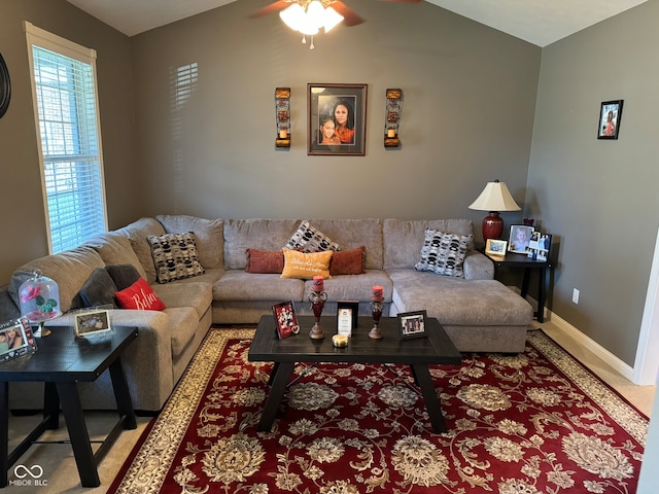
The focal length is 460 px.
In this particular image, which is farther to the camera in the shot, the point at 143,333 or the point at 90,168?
the point at 90,168

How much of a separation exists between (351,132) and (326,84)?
0.51 metres

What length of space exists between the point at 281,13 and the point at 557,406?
282cm

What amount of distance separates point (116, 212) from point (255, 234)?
126cm

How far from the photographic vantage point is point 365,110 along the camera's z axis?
450cm

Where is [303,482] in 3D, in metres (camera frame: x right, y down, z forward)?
(-0.12, 1.10, 2.15)

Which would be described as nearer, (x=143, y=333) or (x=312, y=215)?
(x=143, y=333)

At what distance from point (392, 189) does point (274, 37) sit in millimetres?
1861

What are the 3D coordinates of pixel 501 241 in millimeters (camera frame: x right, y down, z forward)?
(1602, -53, 4266)

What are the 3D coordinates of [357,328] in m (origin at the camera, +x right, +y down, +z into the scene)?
(0.17, 0.50, 2.82)

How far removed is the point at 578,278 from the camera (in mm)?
3832

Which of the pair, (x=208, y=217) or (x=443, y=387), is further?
(x=208, y=217)

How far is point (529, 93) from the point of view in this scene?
4531 millimetres

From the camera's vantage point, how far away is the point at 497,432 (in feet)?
8.39

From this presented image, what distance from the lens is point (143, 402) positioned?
2.61 m

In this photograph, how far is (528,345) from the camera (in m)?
3.73

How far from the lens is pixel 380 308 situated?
2.65 meters

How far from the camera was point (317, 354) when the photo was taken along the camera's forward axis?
2473 millimetres

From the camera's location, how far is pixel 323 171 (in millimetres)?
4637

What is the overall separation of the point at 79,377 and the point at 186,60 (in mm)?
3377

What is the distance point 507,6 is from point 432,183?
1659 mm

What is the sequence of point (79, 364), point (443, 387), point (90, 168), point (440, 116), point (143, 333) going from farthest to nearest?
point (440, 116), point (90, 168), point (443, 387), point (143, 333), point (79, 364)

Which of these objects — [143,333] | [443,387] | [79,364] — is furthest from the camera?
[443,387]
